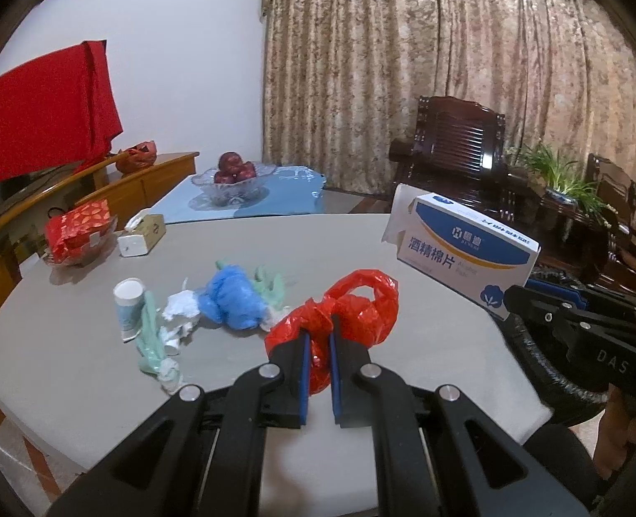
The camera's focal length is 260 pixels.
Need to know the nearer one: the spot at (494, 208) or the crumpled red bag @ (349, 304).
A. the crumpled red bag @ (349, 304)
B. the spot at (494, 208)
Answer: A
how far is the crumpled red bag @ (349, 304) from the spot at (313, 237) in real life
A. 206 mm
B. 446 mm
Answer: B
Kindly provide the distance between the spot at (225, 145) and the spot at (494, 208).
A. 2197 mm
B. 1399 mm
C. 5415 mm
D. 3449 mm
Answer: A
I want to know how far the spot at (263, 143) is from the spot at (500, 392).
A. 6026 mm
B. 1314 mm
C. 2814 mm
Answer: C
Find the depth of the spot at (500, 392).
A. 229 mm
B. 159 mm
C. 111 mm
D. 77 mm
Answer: A
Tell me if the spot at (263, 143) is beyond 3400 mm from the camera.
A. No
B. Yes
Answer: A
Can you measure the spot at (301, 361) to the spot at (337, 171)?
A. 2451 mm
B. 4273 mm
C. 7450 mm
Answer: A
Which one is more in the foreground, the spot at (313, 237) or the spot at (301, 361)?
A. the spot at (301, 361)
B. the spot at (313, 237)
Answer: A
